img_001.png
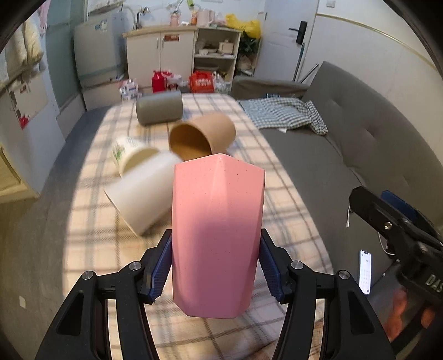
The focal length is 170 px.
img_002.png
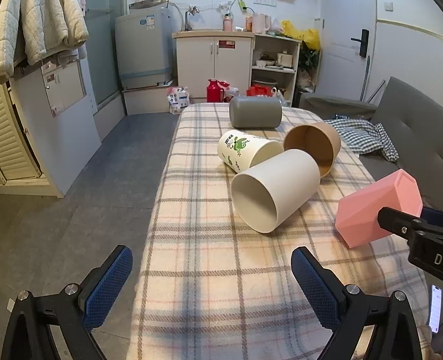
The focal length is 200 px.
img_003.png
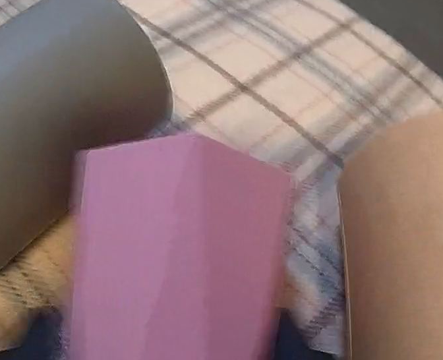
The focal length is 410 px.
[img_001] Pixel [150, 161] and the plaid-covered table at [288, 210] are 0.218 meters apart.
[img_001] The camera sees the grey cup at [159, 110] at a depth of 0.325 meters.
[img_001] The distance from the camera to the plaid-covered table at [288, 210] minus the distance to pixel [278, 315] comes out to 0.099 meters.
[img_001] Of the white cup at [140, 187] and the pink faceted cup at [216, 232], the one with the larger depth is the white cup.
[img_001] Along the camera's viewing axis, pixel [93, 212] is 0.213 meters out.
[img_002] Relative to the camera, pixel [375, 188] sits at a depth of 0.159 meters.
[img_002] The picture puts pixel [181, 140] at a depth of 0.369 meters.
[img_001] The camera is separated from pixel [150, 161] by 0.199 meters.
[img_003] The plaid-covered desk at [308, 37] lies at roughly 0.229 meters from the camera.
